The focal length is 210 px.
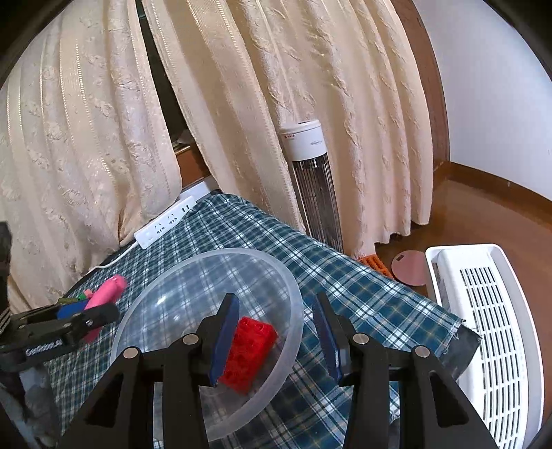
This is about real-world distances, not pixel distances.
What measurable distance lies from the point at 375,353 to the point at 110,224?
61.4cm

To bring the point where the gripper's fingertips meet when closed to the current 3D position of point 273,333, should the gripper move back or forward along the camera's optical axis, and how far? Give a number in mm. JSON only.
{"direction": "forward", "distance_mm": 41}

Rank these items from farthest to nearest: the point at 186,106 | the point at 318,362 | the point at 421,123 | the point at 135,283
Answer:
the point at 421,123 → the point at 186,106 → the point at 135,283 → the point at 318,362

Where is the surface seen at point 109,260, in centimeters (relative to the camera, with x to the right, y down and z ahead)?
(-50.0, 5.3, 48.4)

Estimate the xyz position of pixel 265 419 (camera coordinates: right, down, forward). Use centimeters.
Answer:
(-0.9, 13.0, 11.6)

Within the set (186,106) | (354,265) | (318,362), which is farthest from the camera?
(186,106)

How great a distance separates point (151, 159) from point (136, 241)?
0.20 meters

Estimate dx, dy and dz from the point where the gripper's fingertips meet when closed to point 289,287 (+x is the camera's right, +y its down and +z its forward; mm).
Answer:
(9, 2, 51)

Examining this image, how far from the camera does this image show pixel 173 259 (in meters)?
0.36

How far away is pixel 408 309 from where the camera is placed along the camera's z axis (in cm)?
14.9

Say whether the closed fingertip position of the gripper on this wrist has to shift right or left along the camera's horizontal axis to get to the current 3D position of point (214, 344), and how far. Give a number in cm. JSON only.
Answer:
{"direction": "left", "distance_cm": 2.6}

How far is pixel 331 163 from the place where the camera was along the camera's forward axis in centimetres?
78.1

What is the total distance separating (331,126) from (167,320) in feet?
2.52

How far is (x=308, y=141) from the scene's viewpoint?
0.52 m

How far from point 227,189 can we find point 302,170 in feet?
0.73

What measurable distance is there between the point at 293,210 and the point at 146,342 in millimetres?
489

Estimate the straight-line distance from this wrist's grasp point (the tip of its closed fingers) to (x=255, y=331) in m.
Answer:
0.05

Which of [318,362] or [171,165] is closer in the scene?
[318,362]

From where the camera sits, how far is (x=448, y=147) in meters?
1.50

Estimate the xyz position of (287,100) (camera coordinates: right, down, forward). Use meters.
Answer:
(0.029, -0.431, 0.540)

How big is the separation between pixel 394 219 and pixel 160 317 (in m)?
1.24

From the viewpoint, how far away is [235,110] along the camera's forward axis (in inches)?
17.46

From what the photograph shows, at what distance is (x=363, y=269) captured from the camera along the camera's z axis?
20.8cm

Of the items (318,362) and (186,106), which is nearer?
(318,362)

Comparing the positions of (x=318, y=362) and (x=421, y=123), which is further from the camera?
(x=421, y=123)

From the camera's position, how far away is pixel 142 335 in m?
0.22

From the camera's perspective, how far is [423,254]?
1039mm
